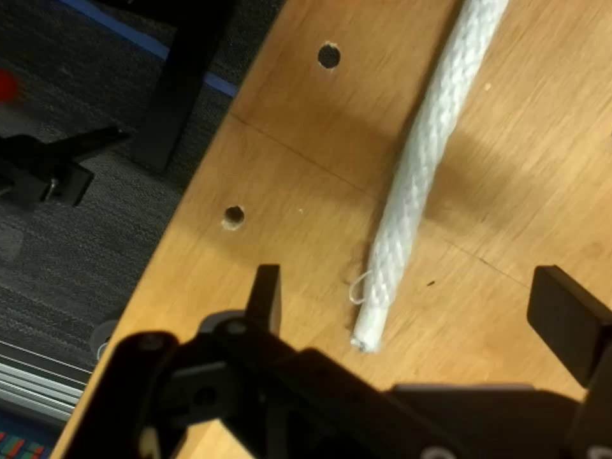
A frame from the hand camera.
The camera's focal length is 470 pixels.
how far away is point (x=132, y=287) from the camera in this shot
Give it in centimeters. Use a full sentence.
The camera's distance to point (x=132, y=287) comes out to 106.9 cm.
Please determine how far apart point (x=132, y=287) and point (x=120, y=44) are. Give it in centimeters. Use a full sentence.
A string stretched from point (x=132, y=287) to point (x=120, y=44) would measure 51.2 cm.
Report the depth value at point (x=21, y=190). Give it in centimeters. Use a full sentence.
Point (x=21, y=190) lies at roughly 22.7 cm from the camera.
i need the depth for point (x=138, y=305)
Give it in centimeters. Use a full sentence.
The camera's distance to point (x=138, y=305) comes out to 23.2 cm.
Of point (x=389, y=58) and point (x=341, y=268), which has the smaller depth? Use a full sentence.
Of point (x=389, y=58) and point (x=341, y=268), the one in front from the camera's view is point (x=389, y=58).
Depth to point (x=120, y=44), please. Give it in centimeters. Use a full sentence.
From the viewpoint of this photo, point (x=120, y=44) is 87.7 cm away.
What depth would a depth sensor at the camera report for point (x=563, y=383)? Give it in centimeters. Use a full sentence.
The camera's distance to point (x=563, y=383) comes out to 24.4 cm.
